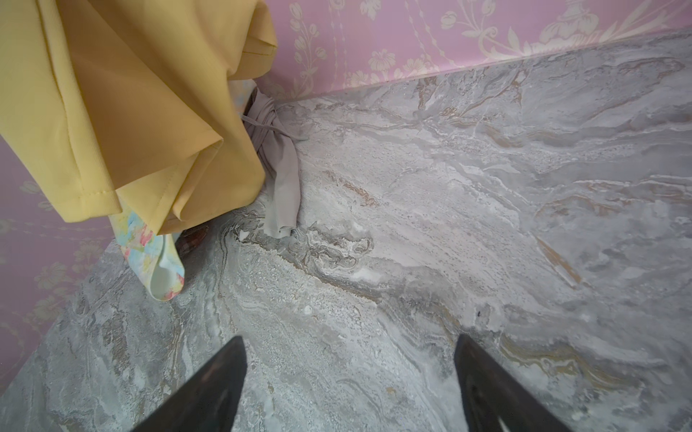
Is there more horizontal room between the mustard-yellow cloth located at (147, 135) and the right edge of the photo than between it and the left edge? Yes.
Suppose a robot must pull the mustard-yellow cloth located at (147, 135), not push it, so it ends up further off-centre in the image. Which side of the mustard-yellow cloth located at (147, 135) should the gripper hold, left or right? Left.
